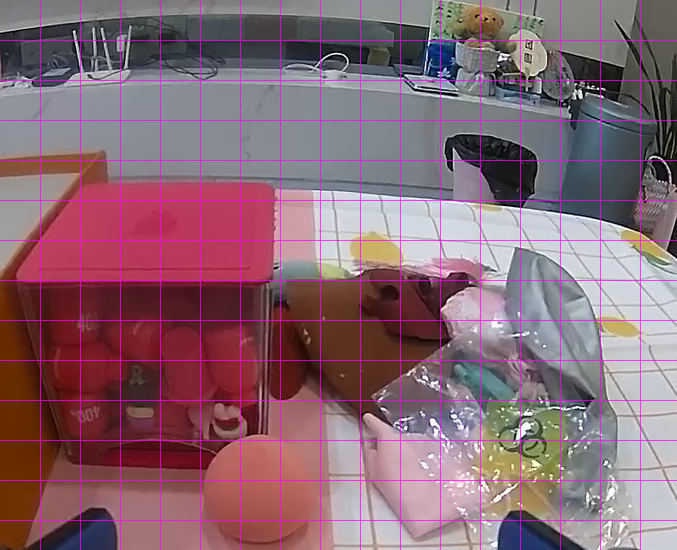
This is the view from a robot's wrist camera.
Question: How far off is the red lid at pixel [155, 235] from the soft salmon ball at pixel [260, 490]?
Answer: I'd say 5.1 inches.

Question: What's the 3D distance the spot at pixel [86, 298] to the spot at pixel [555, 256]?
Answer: It's about 17.5 inches.

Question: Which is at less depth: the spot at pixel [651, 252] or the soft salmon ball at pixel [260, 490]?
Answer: The soft salmon ball at pixel [260, 490] is closer.

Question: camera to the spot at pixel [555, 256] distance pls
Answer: I'd estimate 21.9 inches.

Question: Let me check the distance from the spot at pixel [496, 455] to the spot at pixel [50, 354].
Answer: It's about 9.1 inches.

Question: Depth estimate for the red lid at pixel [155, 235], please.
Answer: 10.8 inches or so.

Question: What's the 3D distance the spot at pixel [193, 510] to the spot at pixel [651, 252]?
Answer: approx 22.5 inches

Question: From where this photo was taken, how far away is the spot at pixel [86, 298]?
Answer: That's 10.0 inches.

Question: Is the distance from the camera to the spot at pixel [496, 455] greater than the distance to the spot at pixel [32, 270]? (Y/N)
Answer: Y

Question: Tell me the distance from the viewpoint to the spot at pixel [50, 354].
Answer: Roughly 10.3 inches from the viewpoint.

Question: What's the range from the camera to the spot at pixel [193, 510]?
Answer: Roughly 10.6 inches.

